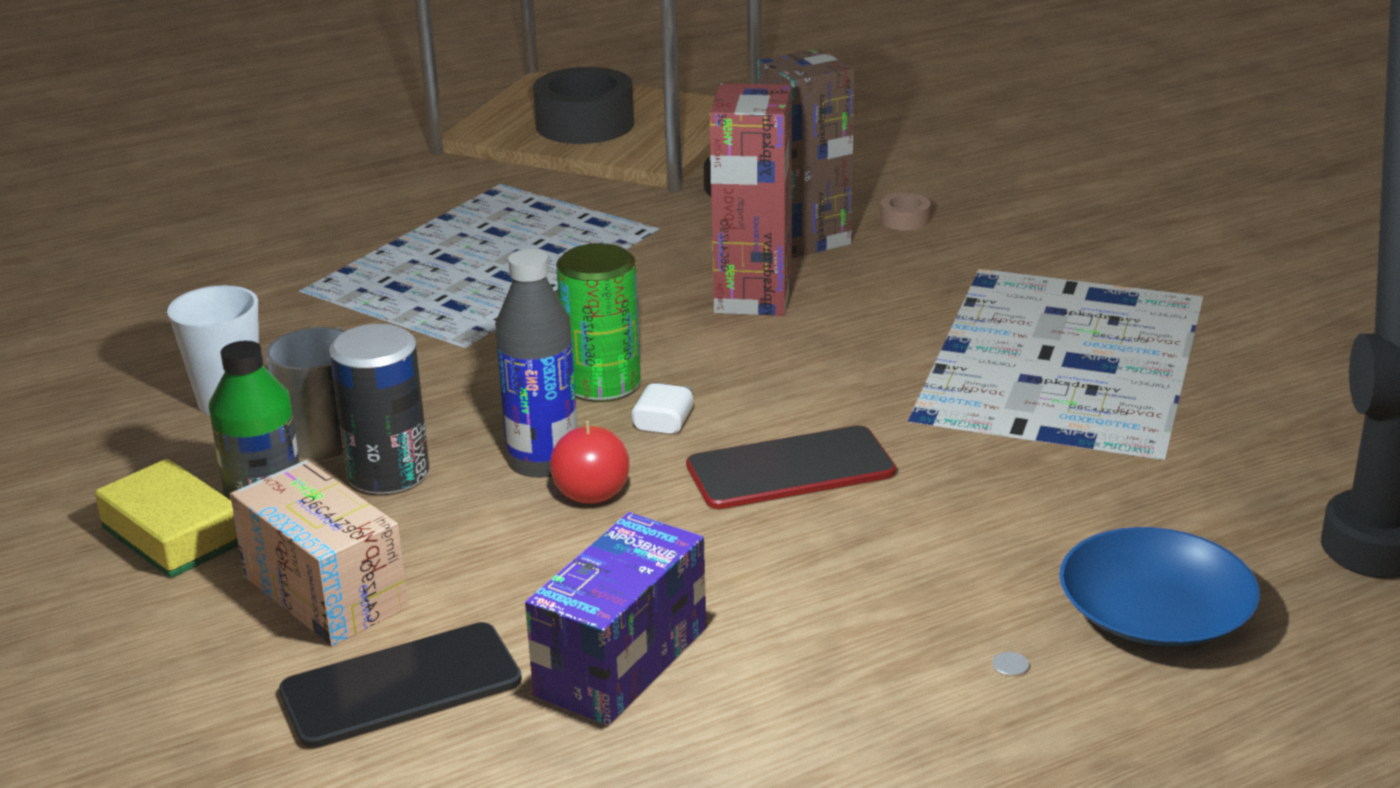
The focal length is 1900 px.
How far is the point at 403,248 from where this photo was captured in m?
1.889

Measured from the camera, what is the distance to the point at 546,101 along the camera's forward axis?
2.064 metres

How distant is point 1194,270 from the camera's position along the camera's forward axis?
1807 mm

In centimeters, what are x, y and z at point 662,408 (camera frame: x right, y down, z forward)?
(-3.1, 1.2, 155.8)

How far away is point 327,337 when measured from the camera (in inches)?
61.82

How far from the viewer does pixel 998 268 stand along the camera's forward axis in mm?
1820

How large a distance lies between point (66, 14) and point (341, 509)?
146.1 cm

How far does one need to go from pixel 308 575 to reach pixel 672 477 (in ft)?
1.057

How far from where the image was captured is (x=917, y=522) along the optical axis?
1448mm

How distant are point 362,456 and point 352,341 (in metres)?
0.091

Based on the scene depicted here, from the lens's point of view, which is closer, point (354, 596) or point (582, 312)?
point (354, 596)

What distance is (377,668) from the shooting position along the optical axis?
1296 mm

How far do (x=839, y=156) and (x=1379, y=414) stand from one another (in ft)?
2.116

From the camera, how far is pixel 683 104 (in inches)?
85.31

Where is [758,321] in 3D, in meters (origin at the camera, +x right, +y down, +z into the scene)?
(0.053, -0.066, 1.738)

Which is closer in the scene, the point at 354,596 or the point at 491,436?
the point at 354,596

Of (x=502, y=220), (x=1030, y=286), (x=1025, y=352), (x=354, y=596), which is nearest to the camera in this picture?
(x=354, y=596)

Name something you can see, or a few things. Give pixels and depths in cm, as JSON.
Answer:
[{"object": "box", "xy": [320, 551], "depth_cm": 130.2}, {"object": "phone", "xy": [398, 684], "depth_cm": 128.0}]
